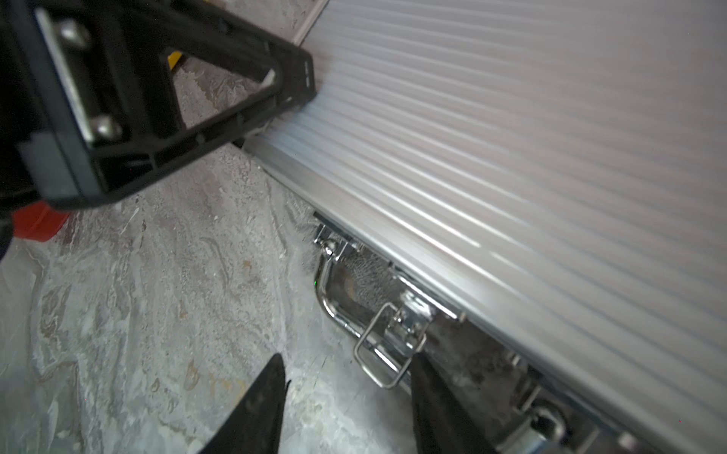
How far does the camera sit from pixel (x=297, y=321)? -> 14.8 cm
Give me the range from the camera to pixel (x=548, y=140). -> 7.5 cm
Which is farther out, pixel (x=469, y=155) or pixel (x=361, y=436)? -> pixel (x=361, y=436)
Pixel (x=554, y=25) or pixel (x=355, y=423): which one is nearer the camera? -> pixel (x=554, y=25)
